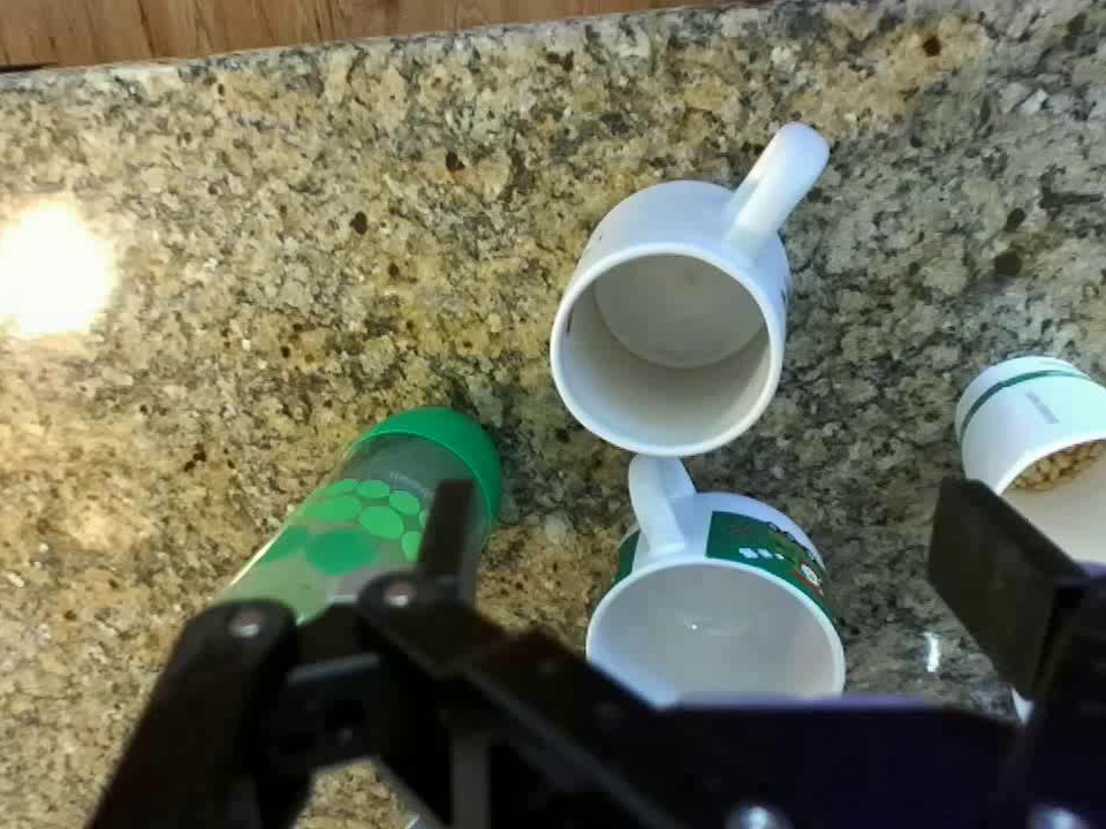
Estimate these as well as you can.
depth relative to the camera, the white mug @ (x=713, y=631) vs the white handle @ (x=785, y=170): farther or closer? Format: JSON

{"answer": "farther"}

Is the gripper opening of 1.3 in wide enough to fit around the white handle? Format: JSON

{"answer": true}

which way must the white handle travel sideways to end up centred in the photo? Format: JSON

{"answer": "left"}

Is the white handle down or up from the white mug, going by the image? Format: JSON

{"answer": "up"}

